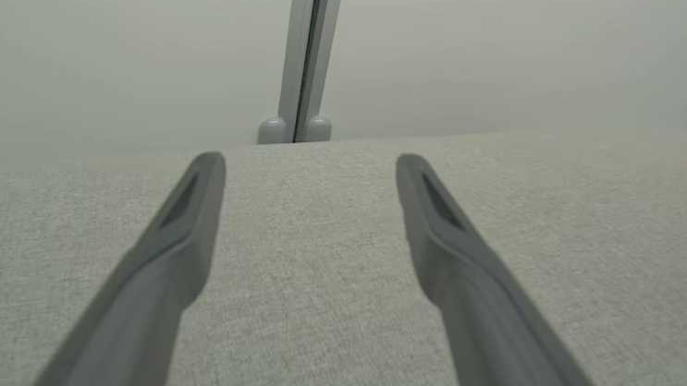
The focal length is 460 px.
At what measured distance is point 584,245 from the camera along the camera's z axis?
0.282 metres

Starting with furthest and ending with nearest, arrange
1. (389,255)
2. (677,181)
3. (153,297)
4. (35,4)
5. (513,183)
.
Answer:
(35,4) → (677,181) → (513,183) → (389,255) → (153,297)

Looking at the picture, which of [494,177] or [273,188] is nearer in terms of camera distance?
[273,188]

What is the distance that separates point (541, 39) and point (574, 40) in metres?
0.073

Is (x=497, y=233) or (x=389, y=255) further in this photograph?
(x=497, y=233)

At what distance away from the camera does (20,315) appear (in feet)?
0.603

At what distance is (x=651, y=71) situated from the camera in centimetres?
85.9

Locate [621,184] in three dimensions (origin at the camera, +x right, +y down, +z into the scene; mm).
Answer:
(221, -8, 367)

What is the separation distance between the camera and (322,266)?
0.231 meters

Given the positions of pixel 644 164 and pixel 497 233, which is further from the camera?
pixel 644 164

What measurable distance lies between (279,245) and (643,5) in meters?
0.834

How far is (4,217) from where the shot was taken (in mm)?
232

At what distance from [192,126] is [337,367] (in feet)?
1.590

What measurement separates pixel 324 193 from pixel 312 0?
0.369m

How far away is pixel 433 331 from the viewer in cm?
20.8

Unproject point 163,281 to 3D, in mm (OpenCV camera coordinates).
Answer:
(-29, 14, 74)

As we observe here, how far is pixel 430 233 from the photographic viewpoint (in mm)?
82

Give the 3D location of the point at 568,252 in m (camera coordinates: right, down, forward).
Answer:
(0.130, 0.034, 0.273)

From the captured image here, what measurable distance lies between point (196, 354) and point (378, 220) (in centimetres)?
12.9

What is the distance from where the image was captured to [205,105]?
0.589 m

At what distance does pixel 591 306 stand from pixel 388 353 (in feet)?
0.377

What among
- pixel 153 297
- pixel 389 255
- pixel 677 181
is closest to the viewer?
pixel 153 297

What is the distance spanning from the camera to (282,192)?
0.287m
